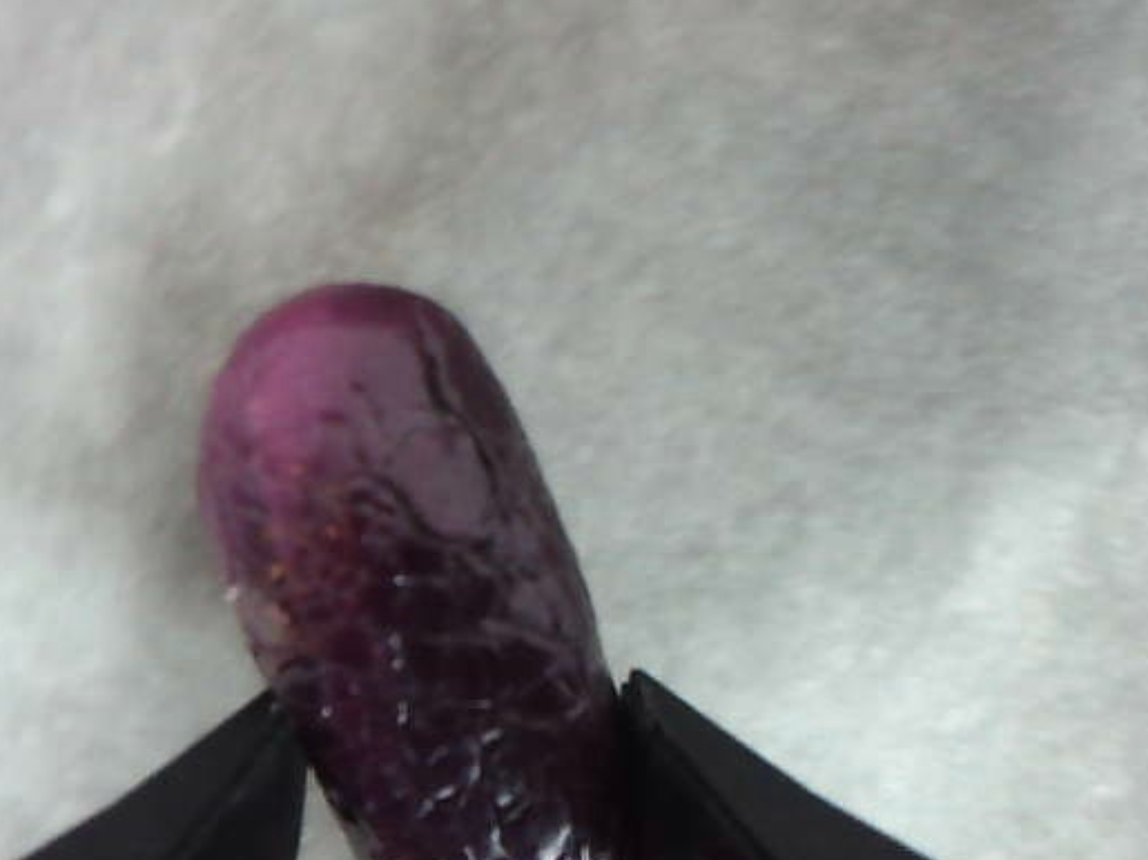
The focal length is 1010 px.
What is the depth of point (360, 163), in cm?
14.2
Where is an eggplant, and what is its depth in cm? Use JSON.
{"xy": [420, 676], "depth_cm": 10.8}
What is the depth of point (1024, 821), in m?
0.17
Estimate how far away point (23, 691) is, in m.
0.15
